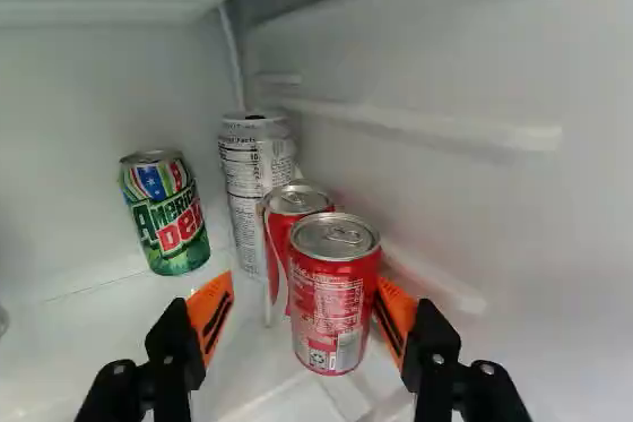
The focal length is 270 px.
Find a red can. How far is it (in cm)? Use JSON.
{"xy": [334, 251], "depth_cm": 14.7}
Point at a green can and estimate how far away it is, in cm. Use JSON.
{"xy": [158, 186], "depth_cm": 23.5}
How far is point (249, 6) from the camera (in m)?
0.25
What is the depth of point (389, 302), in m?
0.16
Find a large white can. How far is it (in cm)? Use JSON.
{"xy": [257, 144], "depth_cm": 21.0}
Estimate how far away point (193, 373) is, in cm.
12.6
